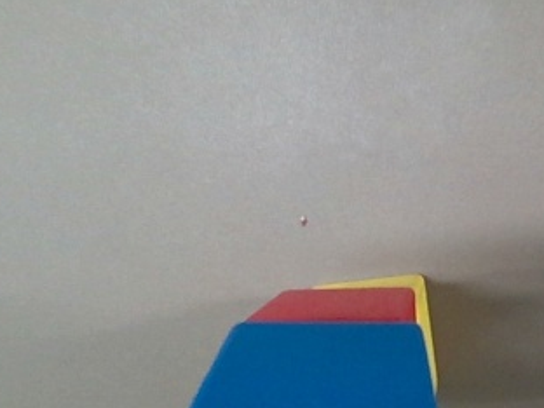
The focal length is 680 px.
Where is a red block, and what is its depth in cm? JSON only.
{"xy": [351, 300], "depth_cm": 23.4}
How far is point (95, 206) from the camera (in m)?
0.299
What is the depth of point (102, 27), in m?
0.291
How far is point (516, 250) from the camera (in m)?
0.279
